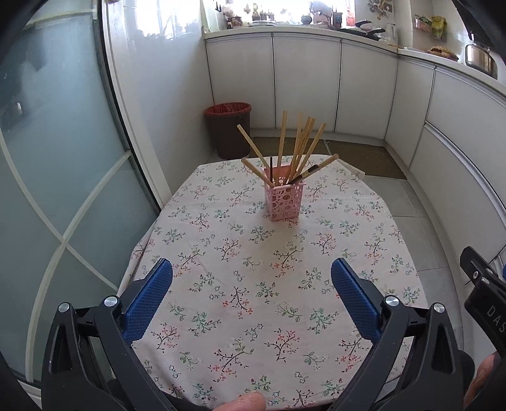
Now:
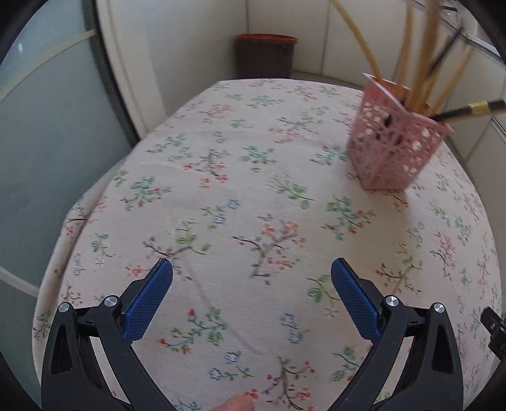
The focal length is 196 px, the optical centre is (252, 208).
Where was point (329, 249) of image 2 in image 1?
[251, 247]
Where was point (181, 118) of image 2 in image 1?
[181, 196]
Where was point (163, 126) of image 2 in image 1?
[172, 201]
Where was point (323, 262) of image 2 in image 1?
[249, 252]
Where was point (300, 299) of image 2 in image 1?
[240, 265]
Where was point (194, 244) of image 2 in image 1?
[199, 252]
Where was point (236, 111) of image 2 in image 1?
[210, 189]
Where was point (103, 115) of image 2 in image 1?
[141, 198]
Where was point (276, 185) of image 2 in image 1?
[229, 226]
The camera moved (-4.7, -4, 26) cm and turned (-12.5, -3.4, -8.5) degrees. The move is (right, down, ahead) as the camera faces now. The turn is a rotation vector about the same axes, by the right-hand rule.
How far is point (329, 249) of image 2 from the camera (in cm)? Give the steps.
Same point in image 1: (251, 247)
Lens distortion: too large to triangulate
Estimated depth ≈ 14.9 cm
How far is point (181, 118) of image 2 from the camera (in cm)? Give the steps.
Same point in image 1: (181, 196)
Lens distortion: too large to triangulate
Estimated depth ≈ 26.3 cm
